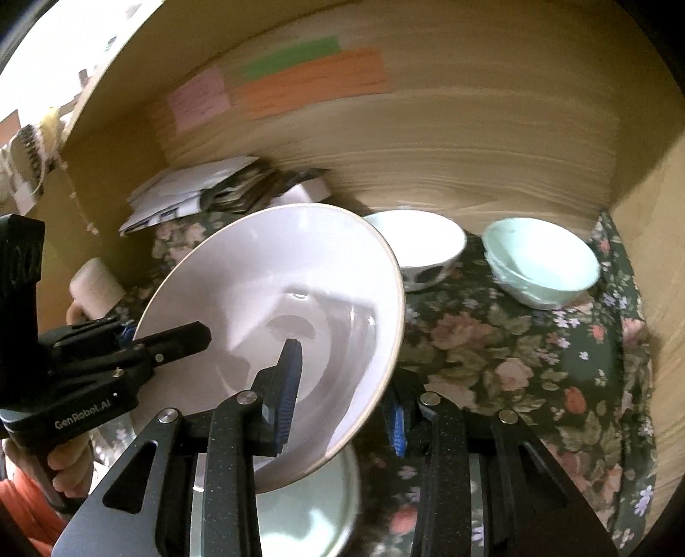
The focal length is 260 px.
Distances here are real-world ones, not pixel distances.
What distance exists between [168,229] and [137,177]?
0.193m

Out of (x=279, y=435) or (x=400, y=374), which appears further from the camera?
(x=400, y=374)

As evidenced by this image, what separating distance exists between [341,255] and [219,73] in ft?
1.248

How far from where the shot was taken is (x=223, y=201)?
12.62 inches

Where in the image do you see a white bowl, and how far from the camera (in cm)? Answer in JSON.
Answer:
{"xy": [420, 253], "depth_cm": 32.7}

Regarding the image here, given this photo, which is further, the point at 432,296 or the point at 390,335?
the point at 432,296

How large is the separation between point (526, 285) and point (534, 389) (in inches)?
3.72

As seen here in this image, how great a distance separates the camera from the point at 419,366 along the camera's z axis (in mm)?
219

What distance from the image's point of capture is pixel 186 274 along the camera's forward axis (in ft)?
0.530

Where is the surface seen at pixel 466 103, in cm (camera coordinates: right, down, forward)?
(15.1, -20.7, 22.6)

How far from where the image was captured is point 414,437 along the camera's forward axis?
0.065 metres

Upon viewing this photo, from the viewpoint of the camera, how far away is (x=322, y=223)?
145mm

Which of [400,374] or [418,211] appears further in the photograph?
[418,211]

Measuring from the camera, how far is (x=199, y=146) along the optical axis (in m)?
0.392

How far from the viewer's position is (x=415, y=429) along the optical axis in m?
0.068

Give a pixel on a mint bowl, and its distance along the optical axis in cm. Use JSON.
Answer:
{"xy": [544, 266], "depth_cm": 25.8}

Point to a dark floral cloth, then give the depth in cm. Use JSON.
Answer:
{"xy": [514, 364], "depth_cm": 19.0}

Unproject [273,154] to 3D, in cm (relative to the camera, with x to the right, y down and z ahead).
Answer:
(-9.6, -20.0, 36.8)

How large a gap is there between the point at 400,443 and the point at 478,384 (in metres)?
0.163

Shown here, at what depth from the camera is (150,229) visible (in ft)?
1.394
